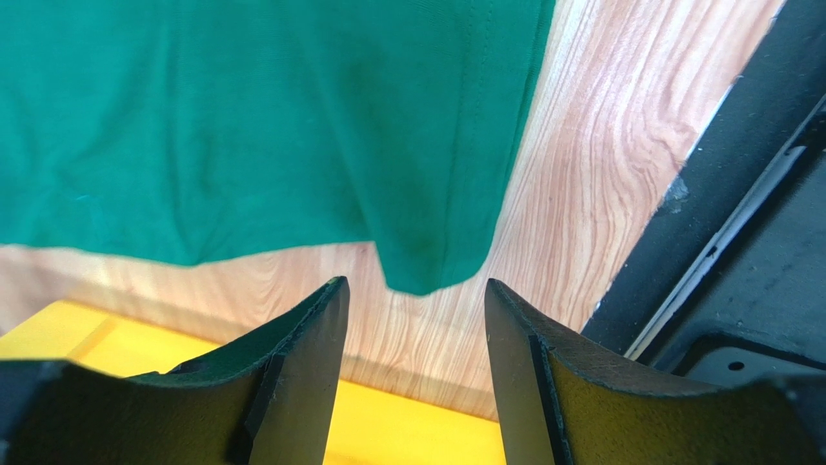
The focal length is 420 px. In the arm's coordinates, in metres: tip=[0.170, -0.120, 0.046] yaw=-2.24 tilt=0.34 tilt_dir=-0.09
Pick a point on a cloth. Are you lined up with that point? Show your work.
Cloth: pixel (228, 130)
Where the gripper would land: (436, 225)
Error right in the image ≈ -0.088 m
Error up in the image ≈ 0.039 m
Image right, in the arm's axes = (cos(yaw), sin(yaw)) = (cos(-2.24), sin(-2.24)) = (-0.620, -0.784)
Image up, in the arm's axes = (-sin(yaw), cos(yaw)) = (0.784, -0.620)
Move = error right × image right + error up × image up = -0.088 × (-0.620, -0.784) + 0.039 × (0.784, -0.620) = (0.085, 0.045) m
Goal = tip + move = (0.170, -0.120) + (0.085, 0.045) = (0.255, -0.075) m
Distance to move = √(0.085² + 0.045²) = 0.096 m
Lined up (within 0.02 m)? 0.096 ≥ 0.02, so no
